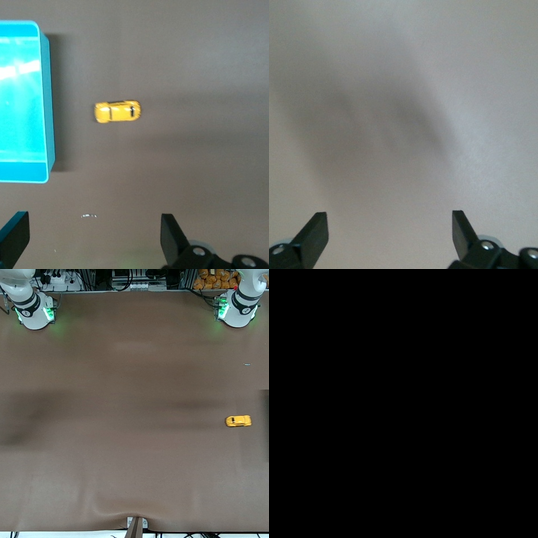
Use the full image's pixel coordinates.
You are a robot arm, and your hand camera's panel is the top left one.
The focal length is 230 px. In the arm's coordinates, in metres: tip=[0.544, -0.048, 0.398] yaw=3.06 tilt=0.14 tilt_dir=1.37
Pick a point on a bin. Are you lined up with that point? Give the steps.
Bin: at (46, 103)
Going straight down, the gripper lands at: (107, 128)
Error right in the image ~ -0.130 m
Error up in the image ~ 0.070 m
Image right, in the arm's axes = (cos(yaw), sin(yaw)) = (cos(3.06), sin(3.06)) = (-0.997, 0.082)
Image up, in the arm's axes = (-sin(yaw), cos(yaw)) = (-0.082, -0.997)
Move = error right * image right + error up * image up = -0.130 * (-0.997, 0.082) + 0.070 * (-0.082, -0.997) = (0.124, -0.080) m
New position = tip + move = (0.544, -0.048) + (0.124, -0.080) = (0.668, -0.128) m
Length of the move = sqrt(0.124**2 + (-0.080)**2) = 0.148 m
Lined up (within 0.02 m)? 0.148 >= 0.02, so no
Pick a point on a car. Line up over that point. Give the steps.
Car: at (117, 112)
Going straight down, the gripper lands at: (107, 128)
Error right in the image ~ 0.024 m
Error up in the image ~ 0.044 m
Image right, in the arm's axes = (cos(yaw), sin(yaw)) = (cos(3.06), sin(3.06)) = (-0.997, 0.082)
Image up, in the arm's axes = (-sin(yaw), cos(yaw)) = (-0.082, -0.997)
Move = error right * image right + error up * image up = 0.024 * (-0.997, 0.082) + 0.044 * (-0.082, -0.997) = (-0.028, -0.042) m
New position = tip + move = (0.544, -0.048) + (-0.028, -0.042) = (0.516, -0.090) m
Length of the move = sqrt((-0.028)**2 + (-0.042)**2) = 0.050 m
Lined up before the move (within 0.02 m)? 0.050 >= 0.02, so no
